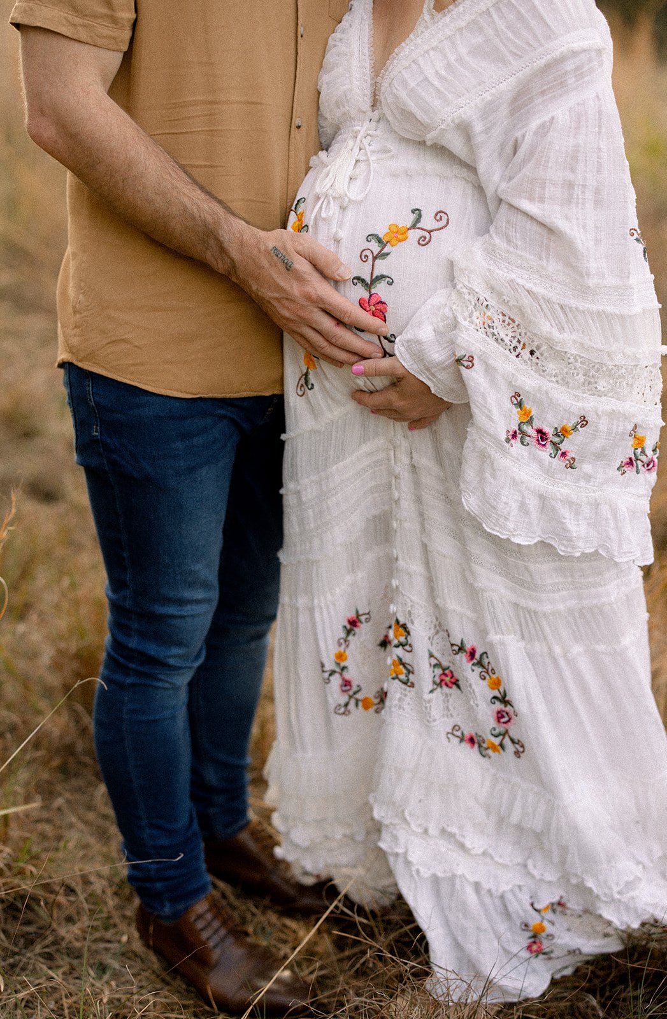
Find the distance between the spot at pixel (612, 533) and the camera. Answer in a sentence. The z-distance from the camera to the spot at pixel (612, 533) is 1.61 metres.
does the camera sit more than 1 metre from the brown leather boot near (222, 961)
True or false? true
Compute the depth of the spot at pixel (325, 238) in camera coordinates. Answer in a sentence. The spot at pixel (325, 238) is at a depth of 1.64 metres.
